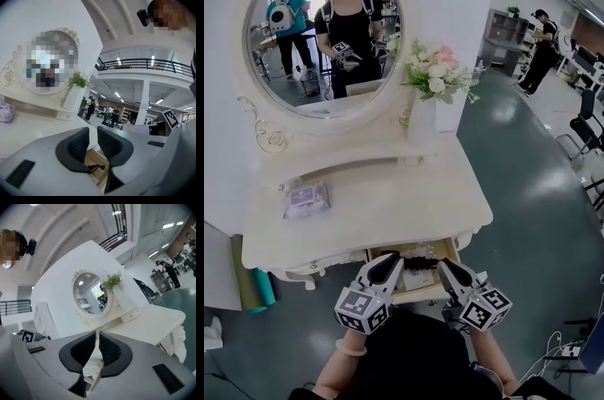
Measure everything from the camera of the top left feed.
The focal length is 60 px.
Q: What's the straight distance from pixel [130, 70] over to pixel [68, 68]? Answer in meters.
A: 2.46 metres
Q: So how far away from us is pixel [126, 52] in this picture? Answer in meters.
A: 3.67 metres
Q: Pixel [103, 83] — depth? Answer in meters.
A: 3.86 metres
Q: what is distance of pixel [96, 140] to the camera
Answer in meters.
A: 0.31 metres
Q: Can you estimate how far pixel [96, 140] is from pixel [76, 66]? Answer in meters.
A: 0.66 metres
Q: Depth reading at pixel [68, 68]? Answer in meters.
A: 0.48 metres
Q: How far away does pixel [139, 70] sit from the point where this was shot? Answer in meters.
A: 1.91 metres
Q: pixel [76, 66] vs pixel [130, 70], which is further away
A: Pixel [130, 70]
